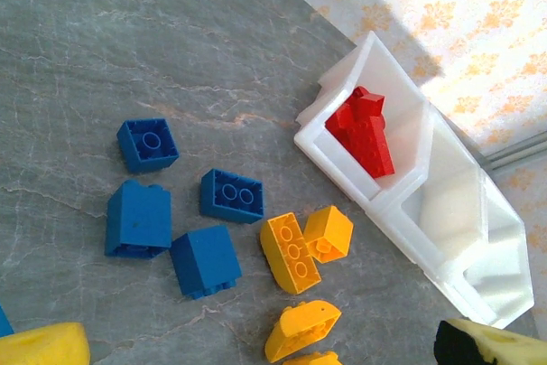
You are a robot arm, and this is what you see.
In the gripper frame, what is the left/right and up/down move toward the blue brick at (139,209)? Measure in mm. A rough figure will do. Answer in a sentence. The in-plane displacement from the gripper axis to the blue brick at (139,209) amounts to 73 mm left and 23 mm down.
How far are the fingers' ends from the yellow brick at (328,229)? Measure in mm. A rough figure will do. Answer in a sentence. The yellow brick at (328,229) is located 234 mm from the end effector's fingertips.
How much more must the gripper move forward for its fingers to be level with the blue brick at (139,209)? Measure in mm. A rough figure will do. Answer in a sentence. Along where the gripper points, the separation between its tips and the blue brick at (139,209) is 124 mm.
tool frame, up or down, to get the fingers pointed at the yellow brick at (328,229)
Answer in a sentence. In gripper coordinates, pointing straight at the yellow brick at (328,229) requires the gripper to move down.
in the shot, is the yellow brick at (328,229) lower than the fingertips No.
